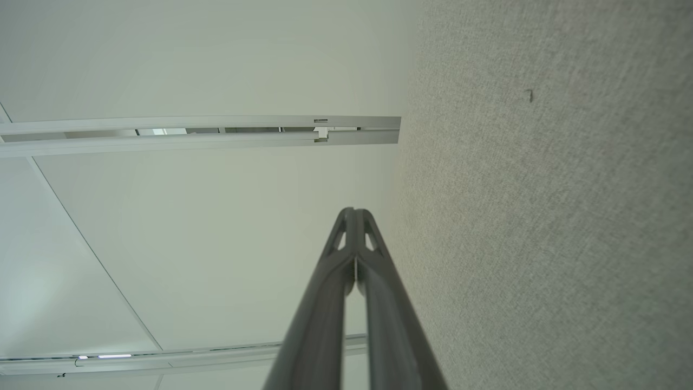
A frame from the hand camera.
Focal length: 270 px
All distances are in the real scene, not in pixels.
[INFO] spatial distance point (542,326) to point (580,328): 2.6 centimeters
[INFO] estimated depth of point (565,164): 13.8 centimeters
[INFO] lens-to-point (542,326) distance: 15.6 centimeters
[INFO] measured depth of point (630,215): 10.7 centimeters
[INFO] point (629,26) compared to point (522,365), nearer: point (629,26)
[INFO] depth reading for point (637,313): 10.5 centimeters
[INFO] depth to point (580,328): 13.2 centimeters
